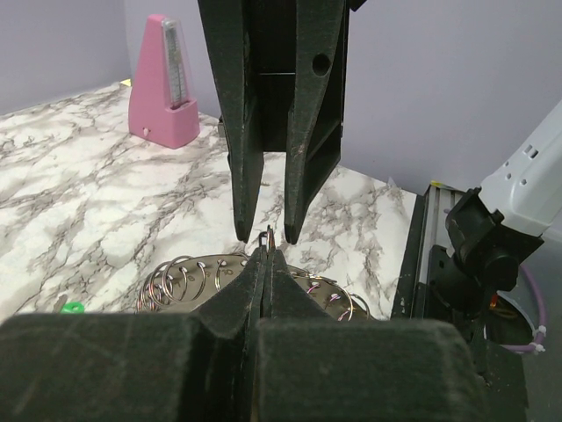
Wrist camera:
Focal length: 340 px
lens-to-point (x=405, y=229) distance - 56 centimetres
lens-to-point (x=336, y=138) distance - 20 centimetres
lens-to-point (x=27, y=287) distance - 35 centimetres
